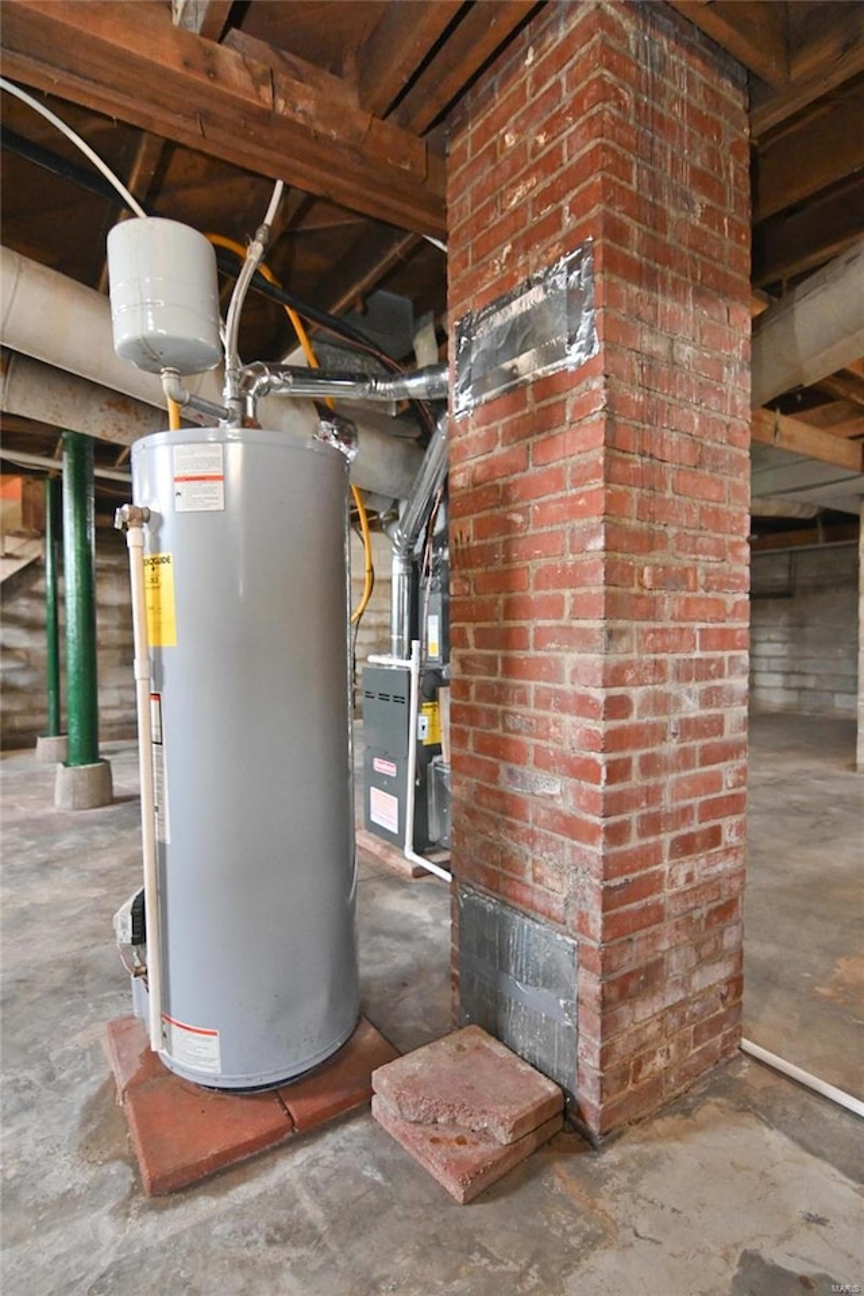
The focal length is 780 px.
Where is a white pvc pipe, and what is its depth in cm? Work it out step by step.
Pixel: (146, 778)
Edge pixels: (134, 523), (158, 1049)
Size in the image = √((158 - 134)² + (1049 - 523)²) = 527 px
Actual size ≈ 114.7 cm
Distance from the camera = focal length × actual size / size in the image = 780 × 114.7 / 527 = 169.8 cm
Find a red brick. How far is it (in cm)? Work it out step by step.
Pixel: (469, 1087)
Edge pixels: (374, 1073), (562, 1100)
Size in the image = √((562 - 374)² + (1100 - 1073)²) = 190 px
Actual size ≈ 39.4 cm
Distance from the camera = focal length × actual size / size in the image = 780 × 39.4 / 190 = 161.7 cm
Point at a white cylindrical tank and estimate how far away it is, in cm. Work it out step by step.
Pixel: (251, 752)
Edge pixels: (240, 434), (262, 1082)
Size in the image = √((262 - 240)² + (1082 - 434)²) = 648 px
Actual size ≈ 140.9 cm
Distance from the camera = focal length × actual size / size in the image = 780 × 140.9 / 648 = 169.6 cm
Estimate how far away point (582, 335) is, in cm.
154.4
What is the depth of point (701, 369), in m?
1.679
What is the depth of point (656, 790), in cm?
162.1
